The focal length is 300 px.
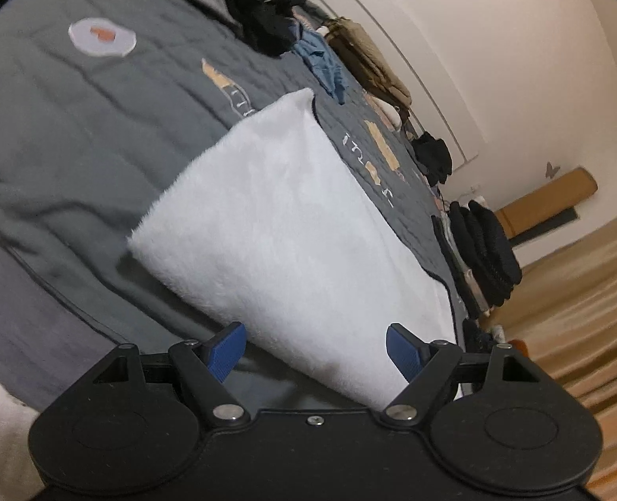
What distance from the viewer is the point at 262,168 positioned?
0.703 feet

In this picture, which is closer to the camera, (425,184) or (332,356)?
(332,356)

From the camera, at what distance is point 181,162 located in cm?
18.7

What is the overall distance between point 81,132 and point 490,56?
2.133 m

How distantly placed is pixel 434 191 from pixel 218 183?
177.9 centimetres

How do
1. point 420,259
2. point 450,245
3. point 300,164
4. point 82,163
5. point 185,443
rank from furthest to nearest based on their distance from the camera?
point 450,245 → point 420,259 → point 300,164 → point 82,163 → point 185,443

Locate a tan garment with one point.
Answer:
(367, 62)

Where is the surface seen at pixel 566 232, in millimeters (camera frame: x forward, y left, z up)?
(1504, -1835, 140)

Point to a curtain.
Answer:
[576, 311]

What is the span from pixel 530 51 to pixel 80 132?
2.330 meters

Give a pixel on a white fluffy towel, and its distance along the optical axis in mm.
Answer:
(284, 232), 202 mm

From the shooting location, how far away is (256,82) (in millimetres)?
342

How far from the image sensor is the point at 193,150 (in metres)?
0.200

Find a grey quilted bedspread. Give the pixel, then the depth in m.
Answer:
(71, 153), 0.119 m

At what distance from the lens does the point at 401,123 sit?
1.504m

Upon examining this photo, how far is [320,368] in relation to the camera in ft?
0.578

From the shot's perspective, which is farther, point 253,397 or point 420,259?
point 420,259

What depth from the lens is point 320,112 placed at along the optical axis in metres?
0.514

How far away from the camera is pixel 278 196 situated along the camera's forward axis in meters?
0.215

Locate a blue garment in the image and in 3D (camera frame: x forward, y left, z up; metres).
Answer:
(323, 62), at (0.667, -0.038, 0.497)

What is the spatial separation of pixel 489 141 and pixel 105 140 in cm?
222.4

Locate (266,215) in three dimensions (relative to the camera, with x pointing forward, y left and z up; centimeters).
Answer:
(19.5, 2.8, 2.3)
